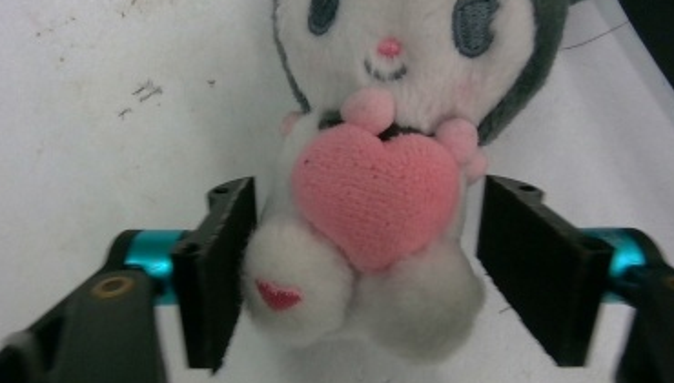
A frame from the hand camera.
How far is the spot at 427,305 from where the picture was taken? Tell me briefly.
About 67 mm from the camera.
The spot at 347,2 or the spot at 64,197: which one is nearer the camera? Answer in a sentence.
The spot at 347,2 is closest.
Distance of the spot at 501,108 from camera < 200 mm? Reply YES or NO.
YES
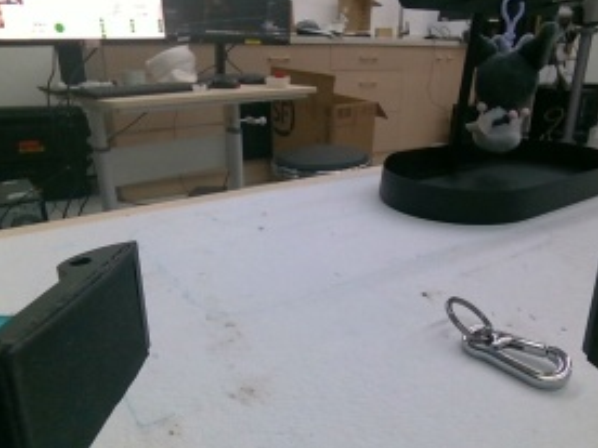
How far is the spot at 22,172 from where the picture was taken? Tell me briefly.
About 2305 mm from the camera.
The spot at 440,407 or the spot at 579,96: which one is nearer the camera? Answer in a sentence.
The spot at 440,407 is closest.
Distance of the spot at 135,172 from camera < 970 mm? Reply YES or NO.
NO
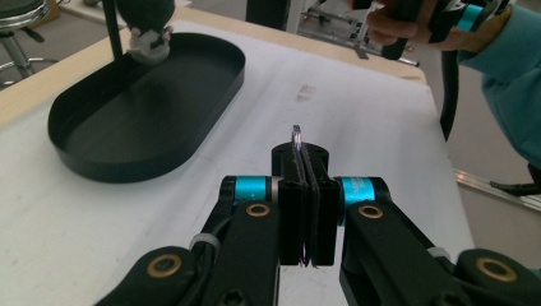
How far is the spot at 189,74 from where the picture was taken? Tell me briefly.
About 416 mm from the camera.
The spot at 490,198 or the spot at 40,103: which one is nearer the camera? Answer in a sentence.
The spot at 40,103 is closest.
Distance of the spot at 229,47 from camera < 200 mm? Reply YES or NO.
NO
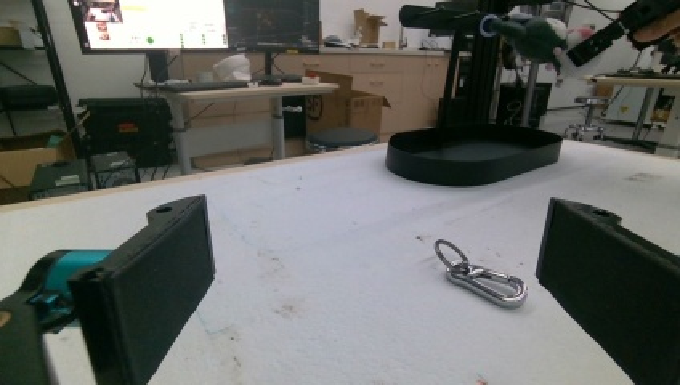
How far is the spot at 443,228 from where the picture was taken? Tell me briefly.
About 299 mm from the camera.
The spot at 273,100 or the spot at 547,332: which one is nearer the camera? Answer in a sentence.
The spot at 547,332 is closest.
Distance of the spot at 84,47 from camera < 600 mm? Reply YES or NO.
NO
